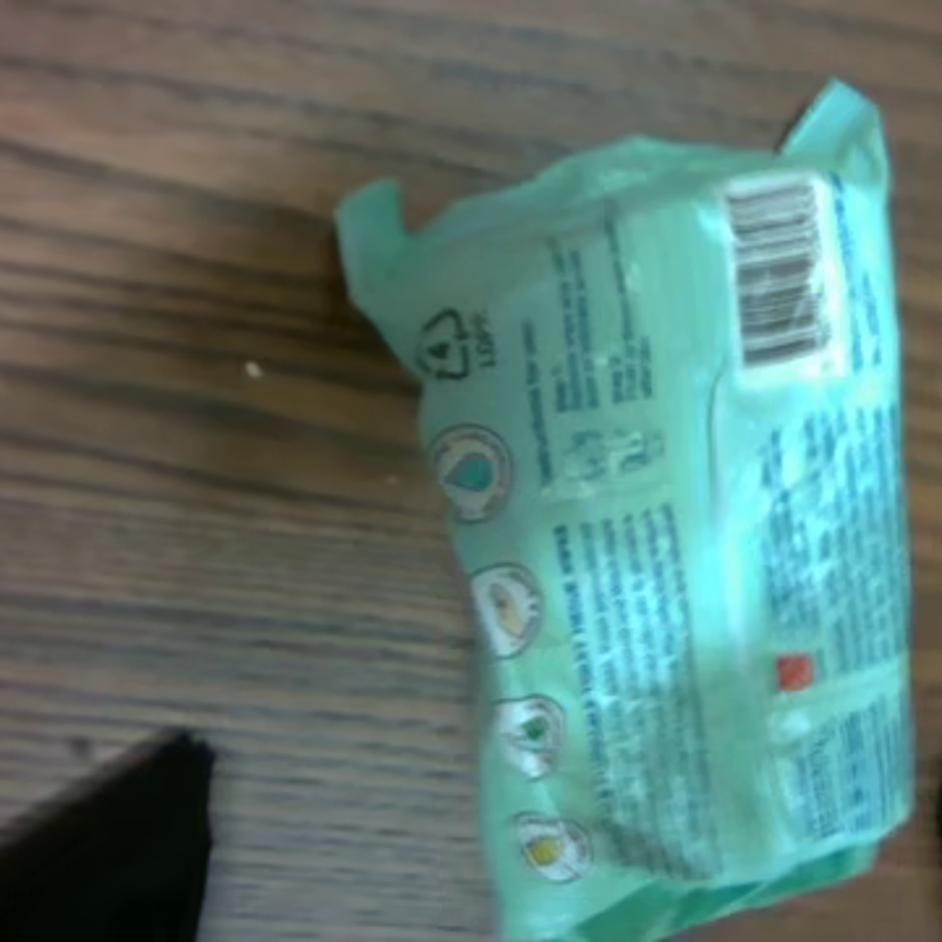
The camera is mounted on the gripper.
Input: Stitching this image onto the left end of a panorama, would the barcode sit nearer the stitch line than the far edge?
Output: yes
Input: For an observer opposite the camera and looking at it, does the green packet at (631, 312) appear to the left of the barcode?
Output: no
